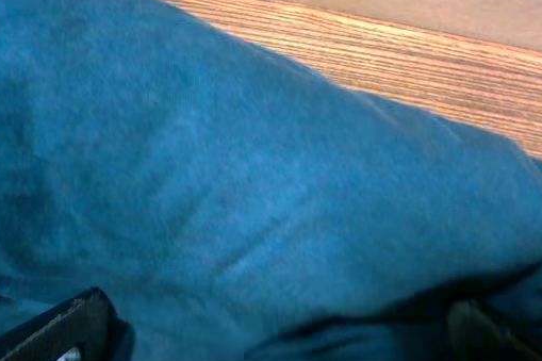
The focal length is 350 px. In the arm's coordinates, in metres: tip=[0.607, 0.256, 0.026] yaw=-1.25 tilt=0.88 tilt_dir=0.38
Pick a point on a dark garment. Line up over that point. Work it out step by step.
Dark garment: at (281, 211)
Where the gripper would land: (275, 306)
Error right in the picture ≈ 0.003 m
Error up in the picture ≈ 0.021 m
Picture right, in the arm's axes = (cos(yaw), sin(yaw)) = (cos(-1.25), sin(-1.25)) = (0.315, -0.949)
Picture up, in the arm's axes = (-sin(yaw), cos(yaw)) = (0.949, 0.315)
Move = error right · picture right + error up · picture up = 0.003 · (0.315, -0.949) + 0.021 · (0.949, 0.315) = (0.021, 0.004) m
Goal = tip + move = (0.607, 0.256) + (0.021, 0.004) = (0.628, 0.260) m
Distance to move = √(0.021² + 0.004²) = 0.021 m
Lined up before the move (within 0.02 m)? 0.021 ≥ 0.02, so no
